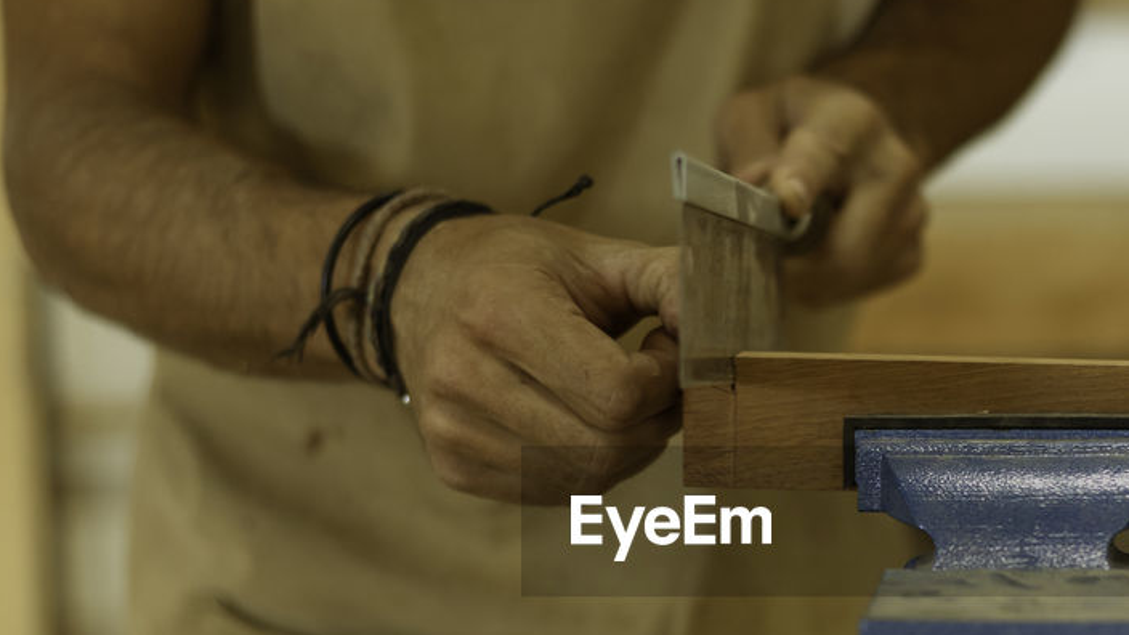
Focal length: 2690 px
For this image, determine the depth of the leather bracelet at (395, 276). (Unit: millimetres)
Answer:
about 923 mm
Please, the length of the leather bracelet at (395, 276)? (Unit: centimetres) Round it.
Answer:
about 7 cm
